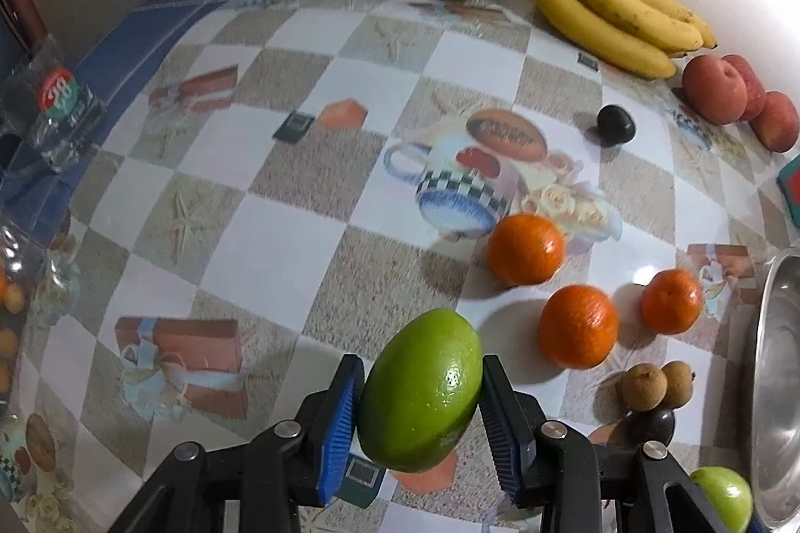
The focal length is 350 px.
Operator: For a robot that picked up the small dark fruit at 616,127, which way would it carry it to reach the green fruit at 420,393, left or right in the frame? Format: JSON
Robot: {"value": "left"}
Operator: For grasp planning: is the width of the green fruit at 420,393 less than 2cm? Format: JSON
Robot: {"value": false}
Operator: Assuming the small dark fruit at 616,127 stays put, should the green fruit at 420,393 be carried down or up in the picture to reach it? Format: JSON
Robot: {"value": "up"}
Operator: Tell me whether the green fruit at 420,393 has to head closer to the camera or farther from the camera to reach the small dark fruit at 616,127. Format: JSON
Robot: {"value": "farther"}
